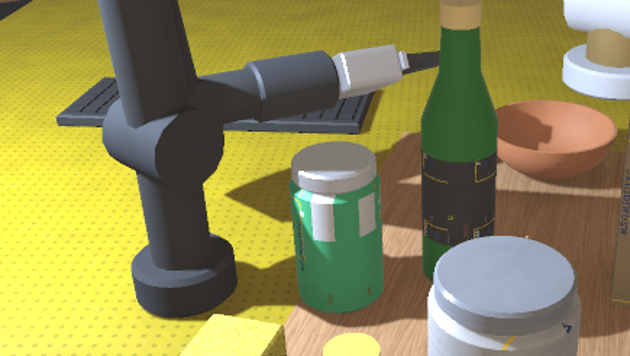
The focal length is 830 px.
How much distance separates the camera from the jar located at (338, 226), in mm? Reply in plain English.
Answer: Measured from the camera, the jar located at (338, 226) is 608 mm away.
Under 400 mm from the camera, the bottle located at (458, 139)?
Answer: no
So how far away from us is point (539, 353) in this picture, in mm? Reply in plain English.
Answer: The distance between the camera and point (539, 353) comes out to 427 mm.
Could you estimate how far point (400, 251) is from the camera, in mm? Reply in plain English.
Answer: Seen from the camera, point (400, 251) lies at a depth of 724 mm.
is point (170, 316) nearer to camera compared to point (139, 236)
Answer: yes
